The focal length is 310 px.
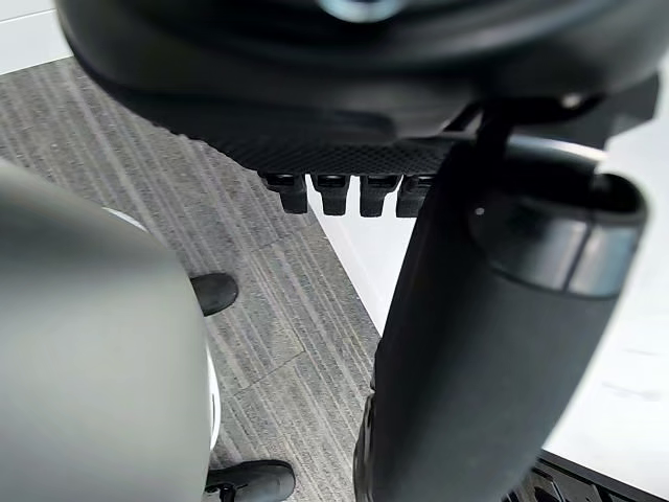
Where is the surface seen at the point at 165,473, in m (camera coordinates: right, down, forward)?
(-0.082, 0.092, 0.137)

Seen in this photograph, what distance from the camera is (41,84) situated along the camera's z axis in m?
0.53

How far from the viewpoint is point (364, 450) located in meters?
0.07

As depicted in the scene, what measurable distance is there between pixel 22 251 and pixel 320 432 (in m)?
0.59

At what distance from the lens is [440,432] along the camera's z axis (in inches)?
2.07

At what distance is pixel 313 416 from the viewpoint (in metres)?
0.59

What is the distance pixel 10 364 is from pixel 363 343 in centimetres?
58.4

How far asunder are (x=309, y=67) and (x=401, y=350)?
45 millimetres

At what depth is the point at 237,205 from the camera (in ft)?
1.99

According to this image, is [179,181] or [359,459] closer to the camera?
[359,459]

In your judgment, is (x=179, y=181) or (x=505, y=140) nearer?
(x=505, y=140)

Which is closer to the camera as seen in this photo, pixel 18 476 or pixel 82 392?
pixel 18 476

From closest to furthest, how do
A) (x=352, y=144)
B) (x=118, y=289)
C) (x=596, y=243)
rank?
(x=596, y=243) → (x=352, y=144) → (x=118, y=289)

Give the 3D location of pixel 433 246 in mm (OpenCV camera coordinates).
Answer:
(12, -3, 47)

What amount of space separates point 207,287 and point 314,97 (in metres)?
0.57

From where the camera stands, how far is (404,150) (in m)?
0.07

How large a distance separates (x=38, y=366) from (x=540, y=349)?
14.3 centimetres

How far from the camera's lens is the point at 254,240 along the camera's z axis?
1.988 feet

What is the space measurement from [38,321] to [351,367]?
0.57 metres

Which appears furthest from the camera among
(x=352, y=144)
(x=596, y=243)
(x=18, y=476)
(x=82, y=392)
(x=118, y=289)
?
(x=118, y=289)

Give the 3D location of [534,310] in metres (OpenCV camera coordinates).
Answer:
(0.025, 0.006, 0.042)

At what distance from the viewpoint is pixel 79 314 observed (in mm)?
118

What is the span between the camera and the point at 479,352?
46 millimetres
